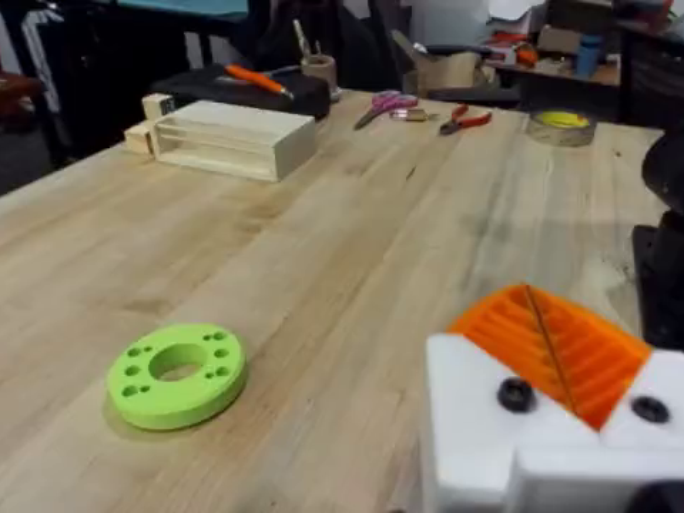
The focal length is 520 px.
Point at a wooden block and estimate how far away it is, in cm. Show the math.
Position in the image: (232, 140)
Edge pixels: (153, 128), (313, 152)
Size in pixels = √((313 - 153)² + (152 - 128)²) = 162 px
True size ≈ 21.0 cm
Depth = focal length × true size / size in pixels = 520 × 21.0 / 162 = 67.4 cm
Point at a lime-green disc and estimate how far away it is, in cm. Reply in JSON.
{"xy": [160, 405], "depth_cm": 32.8}
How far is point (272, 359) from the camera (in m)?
0.393
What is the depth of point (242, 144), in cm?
65.1
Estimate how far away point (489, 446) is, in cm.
9.7
